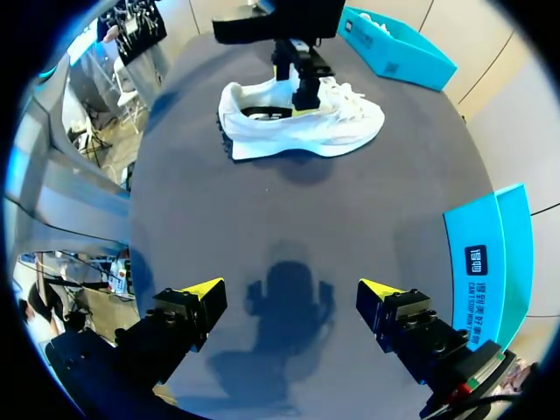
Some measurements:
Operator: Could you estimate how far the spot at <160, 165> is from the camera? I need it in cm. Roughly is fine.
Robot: I'd estimate 30 centimeters.
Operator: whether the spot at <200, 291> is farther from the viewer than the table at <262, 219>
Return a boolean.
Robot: False
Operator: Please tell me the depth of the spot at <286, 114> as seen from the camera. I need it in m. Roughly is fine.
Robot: The spot at <286, 114> sits about 0.27 meters away.
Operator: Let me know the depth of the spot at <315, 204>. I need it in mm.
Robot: 285 millimeters from the camera.
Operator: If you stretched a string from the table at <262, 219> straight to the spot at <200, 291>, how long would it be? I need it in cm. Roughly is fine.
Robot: roughly 20 centimeters
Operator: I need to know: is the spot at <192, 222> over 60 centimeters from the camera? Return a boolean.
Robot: False
